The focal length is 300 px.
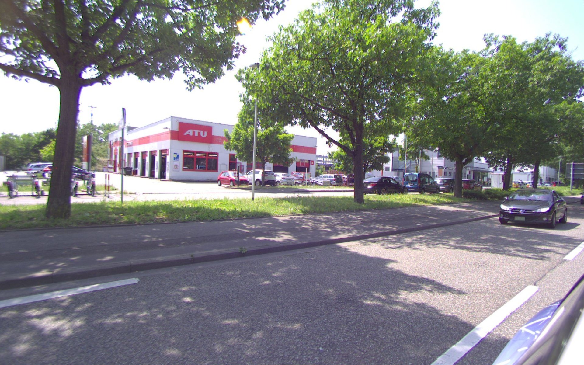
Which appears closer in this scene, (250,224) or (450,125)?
(250,224)

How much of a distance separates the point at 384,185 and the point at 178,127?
24.0 metres

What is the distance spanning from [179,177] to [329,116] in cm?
2437

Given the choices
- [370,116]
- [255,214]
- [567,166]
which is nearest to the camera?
[255,214]

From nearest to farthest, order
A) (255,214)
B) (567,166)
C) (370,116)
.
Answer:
(255,214)
(370,116)
(567,166)

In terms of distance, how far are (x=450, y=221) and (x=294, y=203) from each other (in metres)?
5.99

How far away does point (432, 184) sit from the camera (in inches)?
984

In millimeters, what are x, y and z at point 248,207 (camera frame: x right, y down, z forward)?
(-1389, 984, 10712)

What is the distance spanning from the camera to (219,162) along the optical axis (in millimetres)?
37749

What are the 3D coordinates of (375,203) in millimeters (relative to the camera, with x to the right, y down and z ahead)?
(4158, 1137, 14390)

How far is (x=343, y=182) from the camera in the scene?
3692 cm

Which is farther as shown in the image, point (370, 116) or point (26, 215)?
point (370, 116)

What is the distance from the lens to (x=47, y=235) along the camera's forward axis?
6191mm

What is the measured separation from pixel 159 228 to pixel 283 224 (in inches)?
129

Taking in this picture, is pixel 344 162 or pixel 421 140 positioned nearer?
pixel 421 140

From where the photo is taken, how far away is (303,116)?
13206 millimetres

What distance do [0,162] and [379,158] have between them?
61020 millimetres

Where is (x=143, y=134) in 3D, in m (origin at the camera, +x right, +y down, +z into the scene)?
(-20.45, -6.02, 42.66)

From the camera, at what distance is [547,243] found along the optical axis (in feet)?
25.3

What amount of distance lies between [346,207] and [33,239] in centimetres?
993

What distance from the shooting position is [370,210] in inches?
490

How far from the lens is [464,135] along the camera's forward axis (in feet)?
67.2

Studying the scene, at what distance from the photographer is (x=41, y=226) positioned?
6706mm
